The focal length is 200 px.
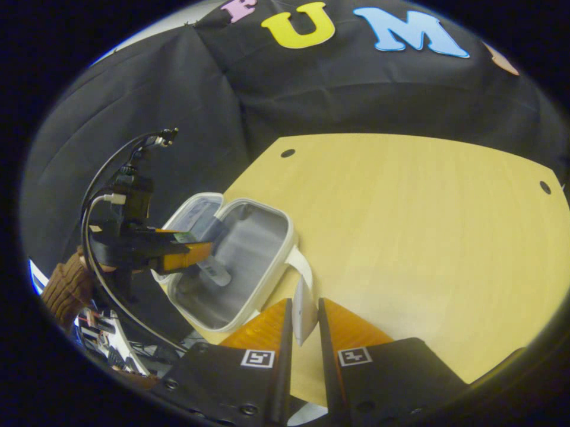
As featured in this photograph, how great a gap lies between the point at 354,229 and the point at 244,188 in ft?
1.41

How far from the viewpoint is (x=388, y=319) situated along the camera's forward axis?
0.693ft

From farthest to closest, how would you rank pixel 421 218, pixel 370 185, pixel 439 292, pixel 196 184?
pixel 196 184, pixel 370 185, pixel 421 218, pixel 439 292

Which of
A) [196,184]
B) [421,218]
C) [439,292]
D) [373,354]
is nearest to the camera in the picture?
[373,354]

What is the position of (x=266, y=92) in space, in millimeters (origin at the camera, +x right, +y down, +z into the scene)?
(-99, -679, 785)

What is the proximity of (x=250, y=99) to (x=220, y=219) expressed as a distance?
0.85m

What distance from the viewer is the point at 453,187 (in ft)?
0.98

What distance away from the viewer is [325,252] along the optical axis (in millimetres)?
346

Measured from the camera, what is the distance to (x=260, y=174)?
682 mm

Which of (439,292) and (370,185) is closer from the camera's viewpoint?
(439,292)

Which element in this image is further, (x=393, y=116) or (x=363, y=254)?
(x=393, y=116)

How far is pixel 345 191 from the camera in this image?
432mm

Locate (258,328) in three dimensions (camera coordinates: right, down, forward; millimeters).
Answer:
(-17, 77, 96)

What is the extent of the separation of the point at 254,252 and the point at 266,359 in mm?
342

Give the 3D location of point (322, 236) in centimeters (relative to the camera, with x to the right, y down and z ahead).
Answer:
(7.4, 5.1, 37.3)

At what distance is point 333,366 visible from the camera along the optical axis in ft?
0.18

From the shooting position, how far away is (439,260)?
232 mm

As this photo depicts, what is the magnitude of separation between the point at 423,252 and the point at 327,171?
0.35 m

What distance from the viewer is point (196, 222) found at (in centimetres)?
52.0

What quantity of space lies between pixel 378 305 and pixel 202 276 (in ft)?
1.22

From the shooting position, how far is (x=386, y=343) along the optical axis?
6.4 cm

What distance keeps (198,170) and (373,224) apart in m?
1.03

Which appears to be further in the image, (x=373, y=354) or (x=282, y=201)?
(x=282, y=201)
